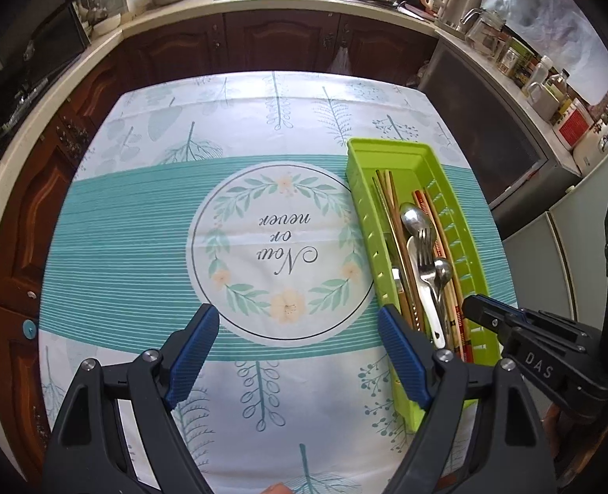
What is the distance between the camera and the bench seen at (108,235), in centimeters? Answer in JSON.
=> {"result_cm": 22.0}
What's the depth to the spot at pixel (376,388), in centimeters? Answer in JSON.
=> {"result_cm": 19.4}
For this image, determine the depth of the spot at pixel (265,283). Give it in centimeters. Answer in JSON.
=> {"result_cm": 22.4}
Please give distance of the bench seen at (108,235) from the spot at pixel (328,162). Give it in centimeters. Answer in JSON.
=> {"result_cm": 28.9}
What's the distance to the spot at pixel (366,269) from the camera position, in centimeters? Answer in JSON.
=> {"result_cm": 23.9}
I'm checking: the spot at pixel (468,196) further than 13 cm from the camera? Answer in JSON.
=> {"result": true}
